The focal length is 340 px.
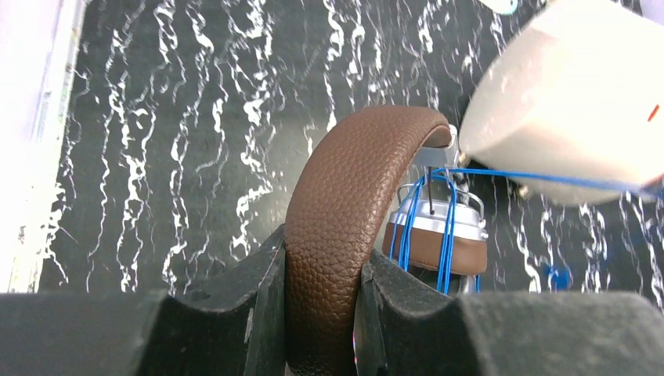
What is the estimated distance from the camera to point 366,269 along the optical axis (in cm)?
9.2

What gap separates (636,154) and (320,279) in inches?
17.63

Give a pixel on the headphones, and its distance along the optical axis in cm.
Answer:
(352, 180), 10.4 cm

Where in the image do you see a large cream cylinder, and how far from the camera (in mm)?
[571,102], 362 mm

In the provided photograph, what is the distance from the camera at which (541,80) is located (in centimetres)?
38.8

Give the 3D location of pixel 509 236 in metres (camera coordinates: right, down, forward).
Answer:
(0.309, 0.076, 0.566)

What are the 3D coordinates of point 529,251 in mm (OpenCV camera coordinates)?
(345, 101, 568)

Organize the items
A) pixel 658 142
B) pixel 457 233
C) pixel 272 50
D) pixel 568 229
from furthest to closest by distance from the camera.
pixel 568 229 → pixel 272 50 → pixel 658 142 → pixel 457 233

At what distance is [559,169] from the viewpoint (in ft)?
1.380

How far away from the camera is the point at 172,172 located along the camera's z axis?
1.580 feet

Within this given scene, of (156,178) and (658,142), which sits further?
(156,178)

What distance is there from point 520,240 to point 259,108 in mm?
484

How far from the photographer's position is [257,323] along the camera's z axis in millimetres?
72

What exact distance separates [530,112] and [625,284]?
44.6cm

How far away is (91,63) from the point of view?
1.613 ft

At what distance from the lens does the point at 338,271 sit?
0.095 meters

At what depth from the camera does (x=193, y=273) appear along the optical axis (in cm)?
46.0

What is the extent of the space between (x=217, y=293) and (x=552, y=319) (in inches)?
2.55

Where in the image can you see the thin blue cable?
[446,235]

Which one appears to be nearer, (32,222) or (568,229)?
(32,222)
